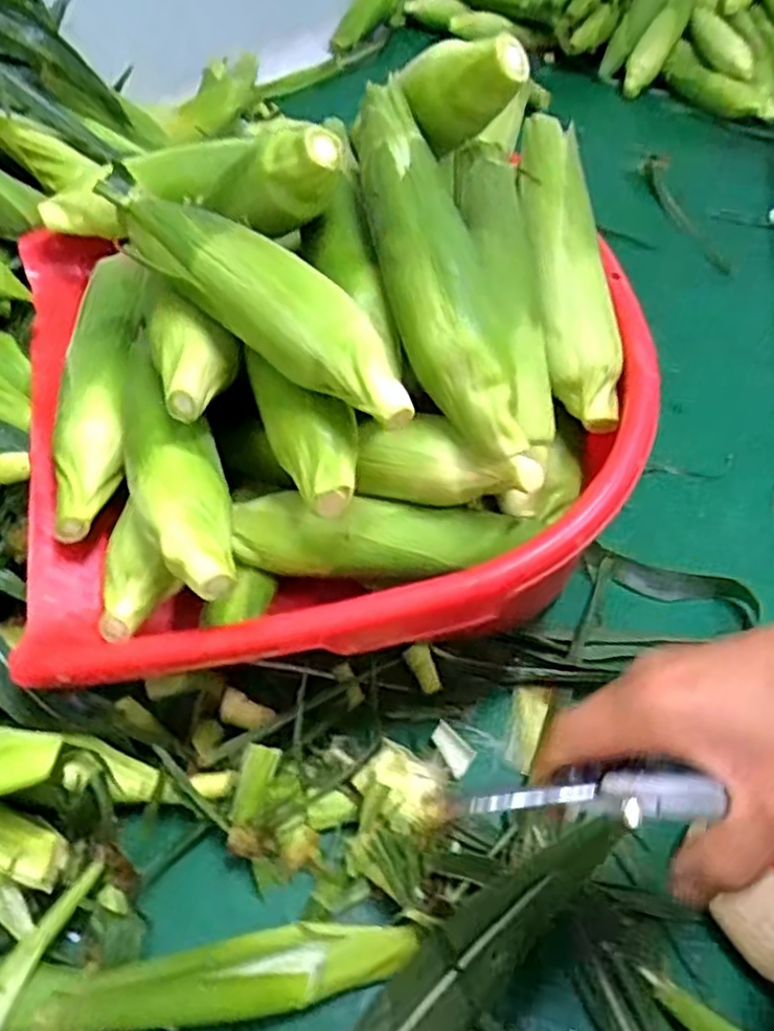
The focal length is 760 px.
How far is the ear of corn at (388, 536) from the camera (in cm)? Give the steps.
Edges: (232, 508), (543, 528)
Actual size ~ 20.0 cm
Size in pixels = sqrt((543 - 232)**2 + (528 - 508)**2) = 312 px
Depth = focal length * actual size / size in pixels = 760 * 20.0 / 312 = 48.7 cm
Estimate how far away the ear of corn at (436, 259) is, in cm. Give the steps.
Edges: (390, 77), (523, 492)
Actual size ~ 26.6 cm
Size in pixels = sqrt((523 - 390)**2 + (492 - 77)**2) = 436 px
Depth = focal length * actual size / size in pixels = 760 * 26.6 / 436 = 46.4 cm
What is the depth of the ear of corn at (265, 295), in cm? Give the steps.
Edges: (134, 194), (413, 417)
Actual size ~ 20.5 cm
Size in pixels = sqrt((413 - 134)**2 + (417 - 194)**2) = 357 px
Depth = focal length * actual size / size in pixels = 760 * 20.5 / 357 = 43.6 cm
